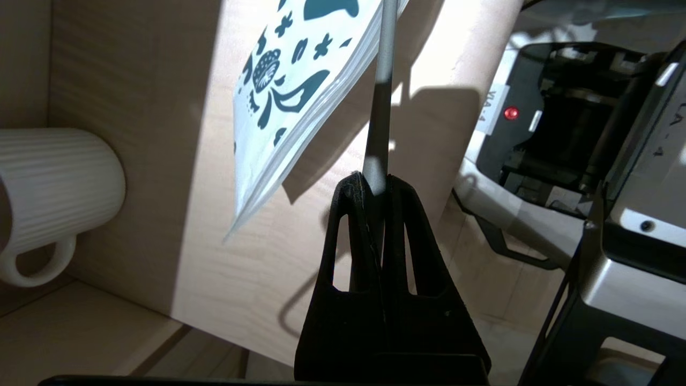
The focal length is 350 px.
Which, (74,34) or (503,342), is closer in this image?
(74,34)

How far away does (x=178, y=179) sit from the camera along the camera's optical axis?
0.297m

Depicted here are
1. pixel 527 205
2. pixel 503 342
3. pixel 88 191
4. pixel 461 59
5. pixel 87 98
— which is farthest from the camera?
pixel 503 342

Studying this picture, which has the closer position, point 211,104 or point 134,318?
point 211,104

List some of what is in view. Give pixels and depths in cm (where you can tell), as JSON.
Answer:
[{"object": "bag", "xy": [289, 81]}, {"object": "white ribbed mug", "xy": [53, 182], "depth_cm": 24.1}, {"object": "slim toothbrush", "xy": [381, 107]}]

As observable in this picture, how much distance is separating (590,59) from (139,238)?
0.862 metres

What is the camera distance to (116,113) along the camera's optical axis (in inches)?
11.57

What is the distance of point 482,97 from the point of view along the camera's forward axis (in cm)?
24.8

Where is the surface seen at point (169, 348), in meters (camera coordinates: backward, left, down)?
(-0.314, 0.158, 0.138)

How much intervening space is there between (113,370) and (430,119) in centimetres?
30.7

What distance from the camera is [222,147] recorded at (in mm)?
282

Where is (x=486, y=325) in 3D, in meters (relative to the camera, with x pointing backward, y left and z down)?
(-1.093, -0.452, 0.404)

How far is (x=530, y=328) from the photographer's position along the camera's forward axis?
106.2cm

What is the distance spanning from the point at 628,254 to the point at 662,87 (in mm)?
158

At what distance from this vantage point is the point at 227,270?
0.308m

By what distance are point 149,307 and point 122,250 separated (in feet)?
0.200

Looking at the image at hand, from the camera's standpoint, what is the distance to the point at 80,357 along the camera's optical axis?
0.270 m

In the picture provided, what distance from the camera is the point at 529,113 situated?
69.9cm
